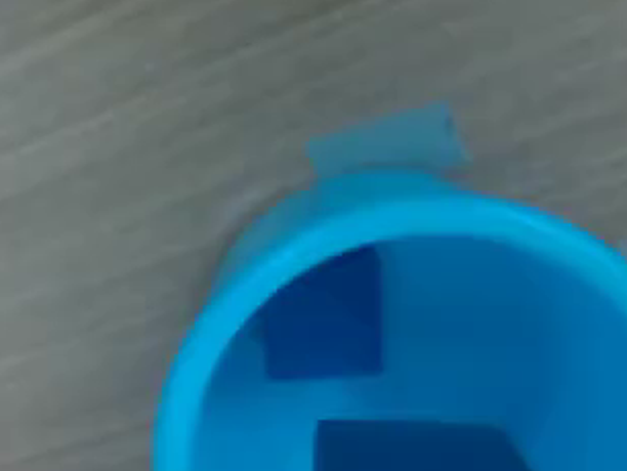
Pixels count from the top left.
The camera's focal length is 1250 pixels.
* **distance from camera to the point at (236, 369):** 29.0 cm.
* **estimated depth of the point at (386, 222):** 22.1 cm.
* **depth at the point at (251, 345):** 29.1 cm.
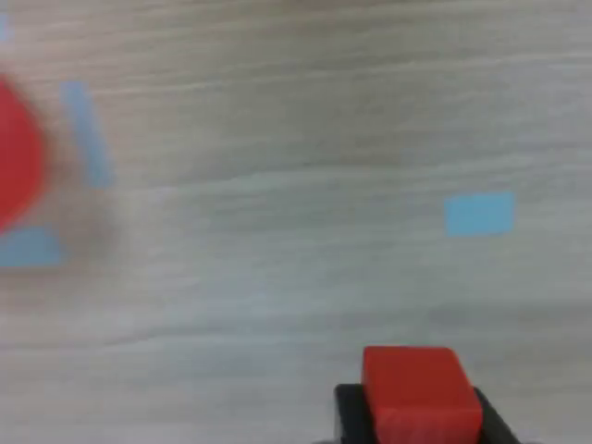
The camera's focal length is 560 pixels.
* **distance from camera to the point at (181, 36):** 21.2 cm.
* **estimated depth of the point at (102, 373):** 28.9 cm.
* **depth at the point at (69, 394):** 29.6 cm.
